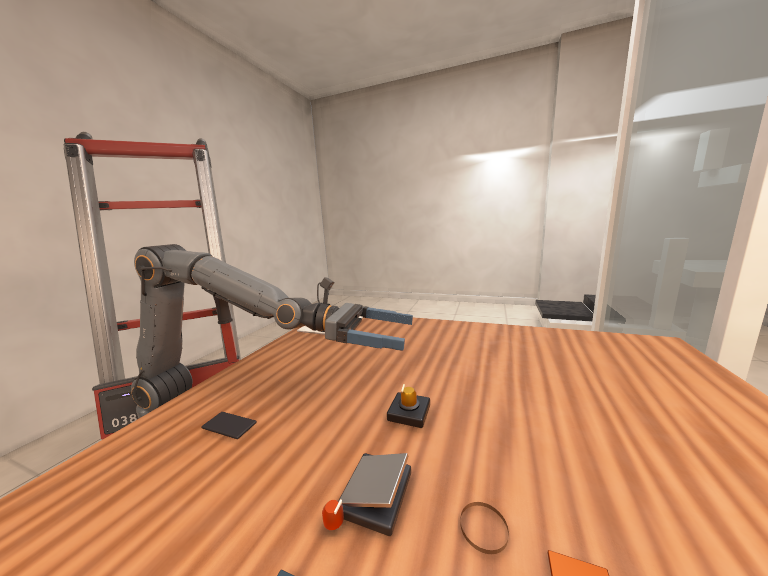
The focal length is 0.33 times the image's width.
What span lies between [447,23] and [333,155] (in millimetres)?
2155

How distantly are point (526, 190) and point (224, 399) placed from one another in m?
3.805

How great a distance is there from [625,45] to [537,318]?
2.861 m

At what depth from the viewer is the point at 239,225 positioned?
307.3 cm

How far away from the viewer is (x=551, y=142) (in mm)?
3201

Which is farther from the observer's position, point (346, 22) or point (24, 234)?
point (346, 22)

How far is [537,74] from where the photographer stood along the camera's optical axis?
3.167m

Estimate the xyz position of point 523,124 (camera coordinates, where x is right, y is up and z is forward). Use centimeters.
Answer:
(165.9, 194.5, 332.3)

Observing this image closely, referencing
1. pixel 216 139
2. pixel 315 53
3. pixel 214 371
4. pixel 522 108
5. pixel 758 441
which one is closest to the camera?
pixel 758 441

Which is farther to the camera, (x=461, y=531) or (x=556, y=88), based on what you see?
(x=556, y=88)

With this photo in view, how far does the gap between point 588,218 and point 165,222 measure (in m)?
4.285

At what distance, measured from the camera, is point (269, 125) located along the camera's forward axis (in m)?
3.427

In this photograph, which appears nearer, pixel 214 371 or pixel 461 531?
pixel 461 531

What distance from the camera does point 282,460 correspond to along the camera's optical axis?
57.5 cm

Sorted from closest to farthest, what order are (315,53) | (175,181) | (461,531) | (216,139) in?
(461,531)
(175,181)
(216,139)
(315,53)

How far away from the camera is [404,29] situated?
271.6cm

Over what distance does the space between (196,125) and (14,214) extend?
1.506 metres

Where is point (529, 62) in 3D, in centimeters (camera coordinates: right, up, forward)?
(164.9, 255.5, 316.6)

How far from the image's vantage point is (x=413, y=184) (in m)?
3.934

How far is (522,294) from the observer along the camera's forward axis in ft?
12.396

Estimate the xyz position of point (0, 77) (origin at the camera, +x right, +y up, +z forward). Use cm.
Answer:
(-214.0, 117.5, 155.9)

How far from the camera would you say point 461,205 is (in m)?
3.779

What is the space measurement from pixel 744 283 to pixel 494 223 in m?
2.852
